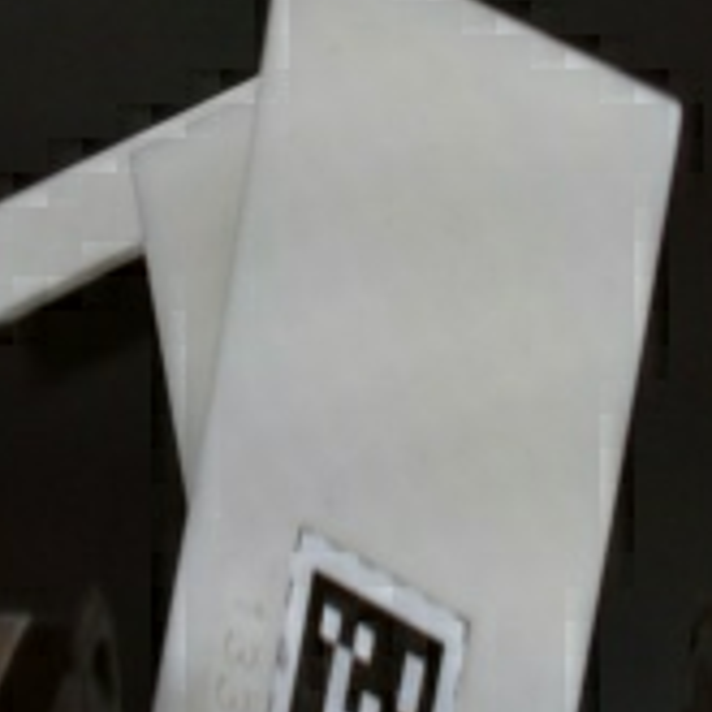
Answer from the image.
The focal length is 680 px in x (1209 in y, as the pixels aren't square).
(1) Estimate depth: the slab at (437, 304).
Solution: 0.097 metres
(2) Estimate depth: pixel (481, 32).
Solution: 0.096 metres
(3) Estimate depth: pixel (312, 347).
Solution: 0.098 metres
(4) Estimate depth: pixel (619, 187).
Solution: 0.096 metres
